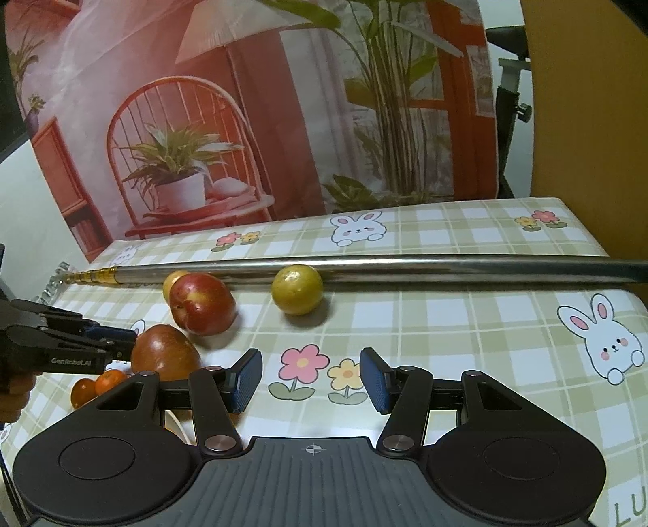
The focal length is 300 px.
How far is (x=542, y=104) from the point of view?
1.009 ft

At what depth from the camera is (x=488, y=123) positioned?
49.0 cm

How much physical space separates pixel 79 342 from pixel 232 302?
0.16m

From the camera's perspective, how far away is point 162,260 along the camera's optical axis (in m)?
0.48

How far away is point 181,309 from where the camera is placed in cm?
27.9

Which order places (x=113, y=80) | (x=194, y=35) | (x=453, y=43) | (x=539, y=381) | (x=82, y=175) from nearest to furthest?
(x=539, y=381)
(x=453, y=43)
(x=194, y=35)
(x=113, y=80)
(x=82, y=175)

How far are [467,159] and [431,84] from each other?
0.18 meters

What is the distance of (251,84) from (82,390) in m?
0.59

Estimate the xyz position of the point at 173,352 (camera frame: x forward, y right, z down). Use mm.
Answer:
(224, -112, 55)

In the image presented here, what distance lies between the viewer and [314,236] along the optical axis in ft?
1.36

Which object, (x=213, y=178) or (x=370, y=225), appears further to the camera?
(x=213, y=178)

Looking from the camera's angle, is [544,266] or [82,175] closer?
[544,266]

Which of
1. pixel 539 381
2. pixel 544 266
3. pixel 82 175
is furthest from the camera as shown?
pixel 82 175

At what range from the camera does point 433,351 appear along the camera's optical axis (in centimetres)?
23.0

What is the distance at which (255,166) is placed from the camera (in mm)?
636

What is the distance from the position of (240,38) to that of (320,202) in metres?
0.41

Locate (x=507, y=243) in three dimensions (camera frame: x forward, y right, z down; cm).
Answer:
(31.0, 23.7, -4.9)

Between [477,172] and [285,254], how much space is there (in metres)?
0.48

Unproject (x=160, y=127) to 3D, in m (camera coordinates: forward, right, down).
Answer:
(0.578, -0.353, -0.365)

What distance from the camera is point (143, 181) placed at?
0.68m

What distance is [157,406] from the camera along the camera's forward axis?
7.1cm

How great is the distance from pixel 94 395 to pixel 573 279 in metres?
0.50

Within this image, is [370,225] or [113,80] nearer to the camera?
[370,225]
